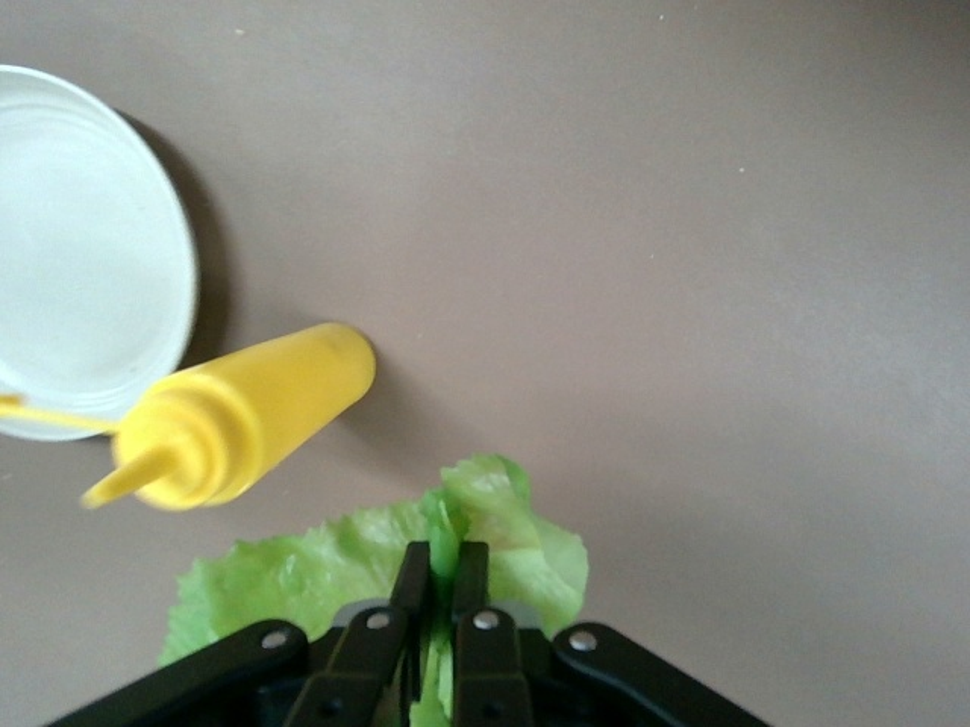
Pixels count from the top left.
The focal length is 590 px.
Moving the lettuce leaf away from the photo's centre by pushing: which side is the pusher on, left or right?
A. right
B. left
A. right
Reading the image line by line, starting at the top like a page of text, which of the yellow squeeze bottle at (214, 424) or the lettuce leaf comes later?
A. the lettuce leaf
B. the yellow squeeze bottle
A. the lettuce leaf
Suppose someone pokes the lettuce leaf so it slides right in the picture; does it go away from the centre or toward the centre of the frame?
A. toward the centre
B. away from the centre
A. toward the centre
